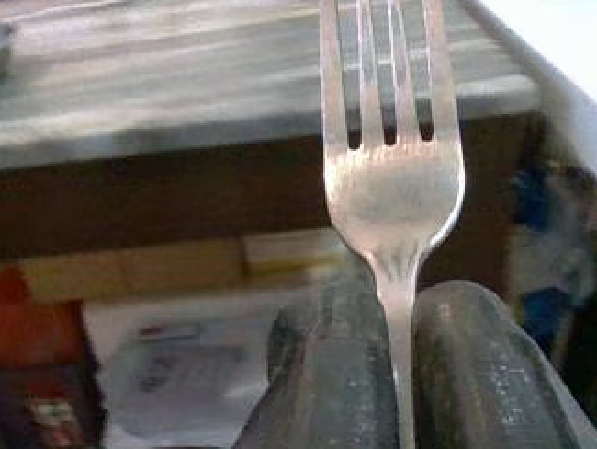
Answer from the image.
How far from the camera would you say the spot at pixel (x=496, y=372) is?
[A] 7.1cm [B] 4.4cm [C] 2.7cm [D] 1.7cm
[A] 7.1cm
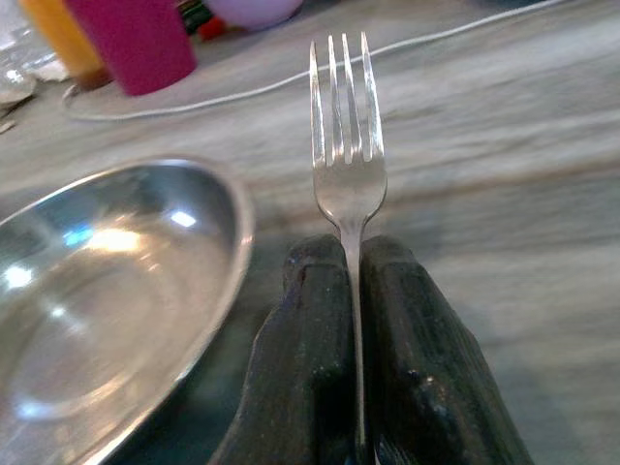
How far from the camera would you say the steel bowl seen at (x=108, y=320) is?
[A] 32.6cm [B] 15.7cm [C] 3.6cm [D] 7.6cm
[B] 15.7cm
